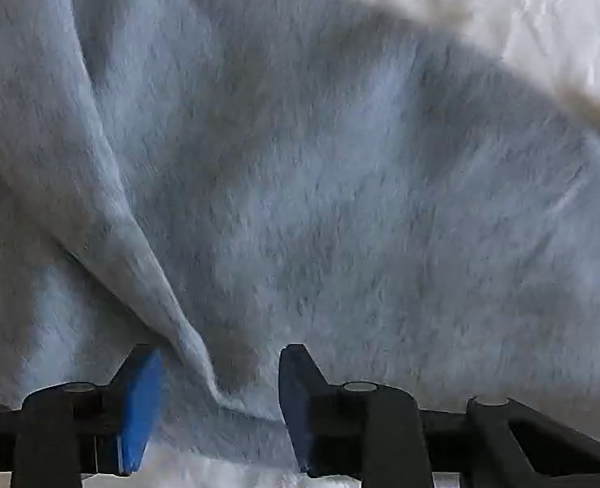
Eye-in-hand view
**Question:** How far away from the viewer does the surface at [287, 0] sit?
**Answer:** 23.7 cm

**Question:** Where along the depth axis is the surface at [457, 229], counting from the camera?
**Answer:** 24.4 cm

**Question:** Between the surface at [294, 76] and the surface at [10, 21], which is further from where the shot was taken?
**Answer:** The surface at [294, 76]

